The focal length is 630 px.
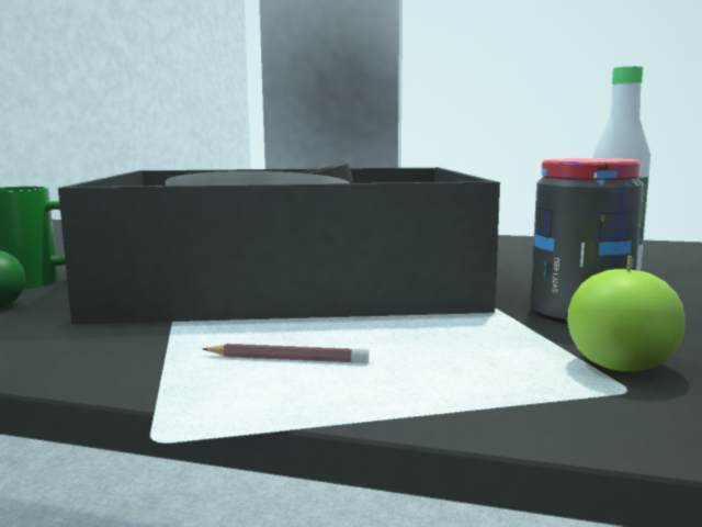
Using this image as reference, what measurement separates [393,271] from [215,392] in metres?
0.216

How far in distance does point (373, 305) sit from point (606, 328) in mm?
216

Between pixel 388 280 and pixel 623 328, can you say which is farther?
pixel 388 280

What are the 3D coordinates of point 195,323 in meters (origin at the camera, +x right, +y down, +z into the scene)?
(-0.137, 0.053, 0.553)

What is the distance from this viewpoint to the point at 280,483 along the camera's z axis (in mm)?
1581

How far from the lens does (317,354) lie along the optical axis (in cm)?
45.3

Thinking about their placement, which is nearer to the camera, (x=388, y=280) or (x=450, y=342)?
(x=450, y=342)

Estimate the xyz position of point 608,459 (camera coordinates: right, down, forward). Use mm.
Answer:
(131, 99, 318)

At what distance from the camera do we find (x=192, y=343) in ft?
1.641

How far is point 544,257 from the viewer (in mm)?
546

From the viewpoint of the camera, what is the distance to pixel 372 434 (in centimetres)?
34.7

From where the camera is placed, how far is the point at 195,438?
343mm

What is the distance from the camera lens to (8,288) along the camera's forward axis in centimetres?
58.8

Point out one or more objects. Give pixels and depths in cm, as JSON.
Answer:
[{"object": "pencil", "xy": [292, 352], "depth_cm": 45.6}, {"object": "jar", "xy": [582, 227], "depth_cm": 51.7}, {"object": "mug", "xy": [30, 233], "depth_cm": 67.5}]

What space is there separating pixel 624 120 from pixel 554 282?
24.8 centimetres

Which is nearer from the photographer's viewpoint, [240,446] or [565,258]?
[240,446]

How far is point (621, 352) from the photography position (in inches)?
16.07

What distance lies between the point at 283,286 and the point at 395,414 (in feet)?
0.715
